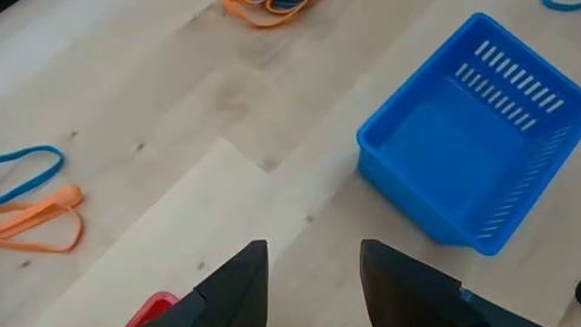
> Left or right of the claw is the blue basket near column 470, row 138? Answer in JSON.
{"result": "right"}
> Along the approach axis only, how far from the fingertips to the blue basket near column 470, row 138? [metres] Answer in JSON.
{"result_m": 0.218}
